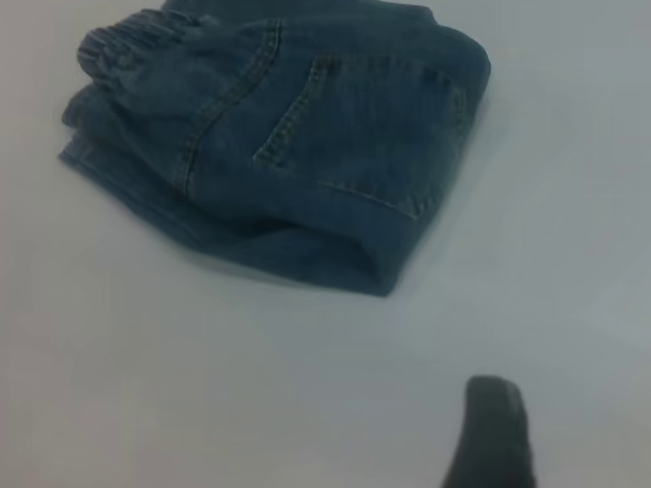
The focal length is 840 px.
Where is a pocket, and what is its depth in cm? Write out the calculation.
Location: (373, 126)
Edge pixels: (296, 98), (457, 154)
Size in the image = √((457 − 296)² + (154 − 98)²) = 170 px
Real size ≈ 11.3 cm
Distance from the camera = focal length × real size / size in the image = 840 × 11.3 / 170 = 55.8 cm
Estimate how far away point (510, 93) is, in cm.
64.1
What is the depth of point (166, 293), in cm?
51.3
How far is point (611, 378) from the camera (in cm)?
48.0
